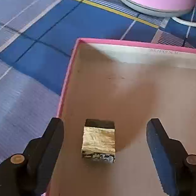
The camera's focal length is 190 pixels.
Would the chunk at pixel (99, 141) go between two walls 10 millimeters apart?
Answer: No
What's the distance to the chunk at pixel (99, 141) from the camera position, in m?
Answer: 0.130 meters
